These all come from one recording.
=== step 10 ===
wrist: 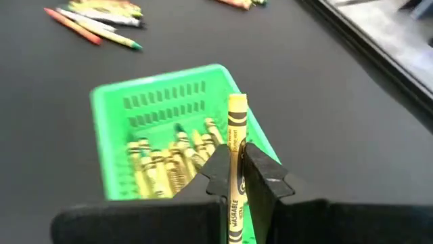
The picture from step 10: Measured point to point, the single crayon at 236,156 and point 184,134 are 12.0 cm apart.
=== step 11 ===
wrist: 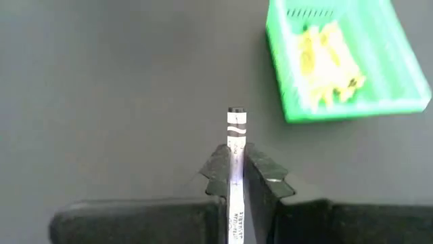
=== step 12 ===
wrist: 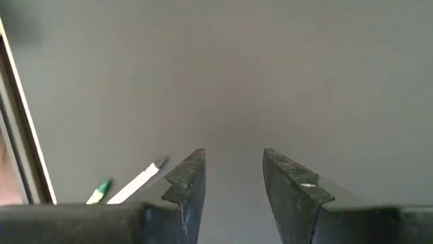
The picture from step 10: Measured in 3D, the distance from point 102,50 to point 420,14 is 305.9 cm.
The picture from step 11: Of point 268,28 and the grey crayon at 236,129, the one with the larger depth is point 268,28.
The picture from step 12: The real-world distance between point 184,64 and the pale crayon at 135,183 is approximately 11.9 cm.
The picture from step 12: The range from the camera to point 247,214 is 19.1 cm.
